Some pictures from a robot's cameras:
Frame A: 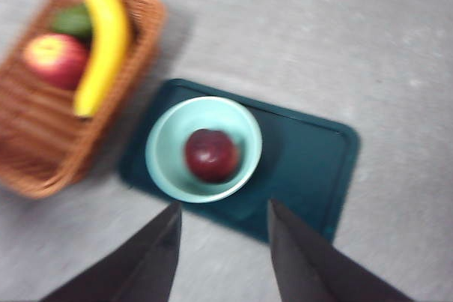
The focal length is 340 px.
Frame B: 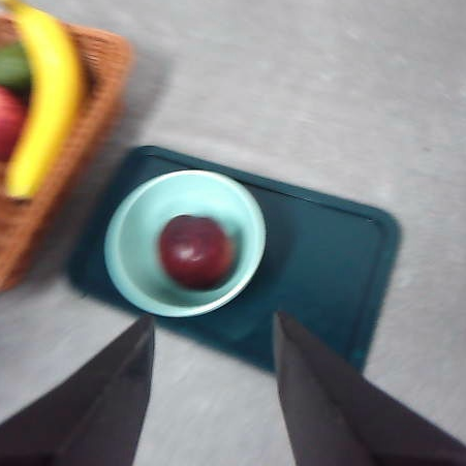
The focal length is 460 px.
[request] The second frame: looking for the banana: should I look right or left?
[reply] Left.
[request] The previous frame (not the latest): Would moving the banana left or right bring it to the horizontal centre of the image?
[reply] Right.
